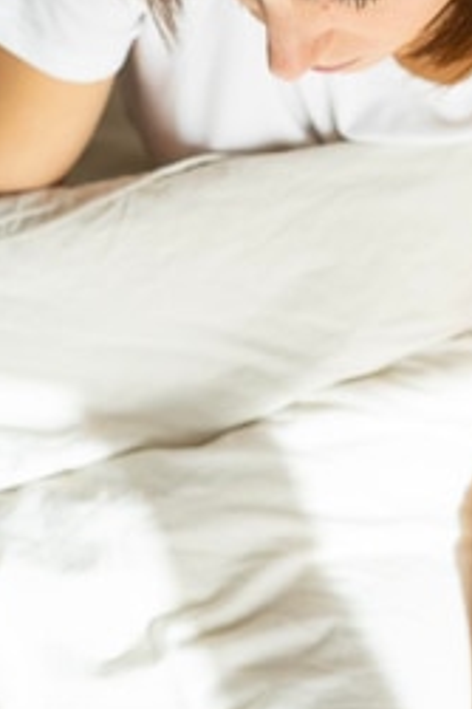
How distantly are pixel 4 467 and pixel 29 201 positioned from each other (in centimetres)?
16

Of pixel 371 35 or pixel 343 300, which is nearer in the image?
pixel 371 35

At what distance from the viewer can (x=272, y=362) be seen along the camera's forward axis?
119 centimetres

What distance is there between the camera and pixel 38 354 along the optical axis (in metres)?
1.16

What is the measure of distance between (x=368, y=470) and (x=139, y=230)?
0.68ft

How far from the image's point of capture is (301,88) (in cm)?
114

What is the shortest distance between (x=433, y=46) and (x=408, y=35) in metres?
0.09

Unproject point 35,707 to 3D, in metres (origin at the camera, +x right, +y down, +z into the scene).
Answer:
(-0.12, 0.20, 1.09)

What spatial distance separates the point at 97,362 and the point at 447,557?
25cm

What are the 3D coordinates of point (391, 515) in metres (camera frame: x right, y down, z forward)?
(0.10, 0.10, 1.18)

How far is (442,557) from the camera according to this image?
3.85ft

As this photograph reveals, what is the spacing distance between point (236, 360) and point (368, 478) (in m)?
0.11

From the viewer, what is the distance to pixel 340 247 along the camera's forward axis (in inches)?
45.8

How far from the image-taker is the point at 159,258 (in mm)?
1136

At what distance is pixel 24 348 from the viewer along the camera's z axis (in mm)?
1153

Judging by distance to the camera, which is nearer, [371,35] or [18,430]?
[371,35]

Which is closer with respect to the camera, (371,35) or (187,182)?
(371,35)

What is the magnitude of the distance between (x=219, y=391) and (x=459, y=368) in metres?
0.16

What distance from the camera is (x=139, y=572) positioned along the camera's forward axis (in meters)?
1.12

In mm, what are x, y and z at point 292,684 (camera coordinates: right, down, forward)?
(33, 191, 1100)

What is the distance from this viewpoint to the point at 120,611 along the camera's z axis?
3.66 feet
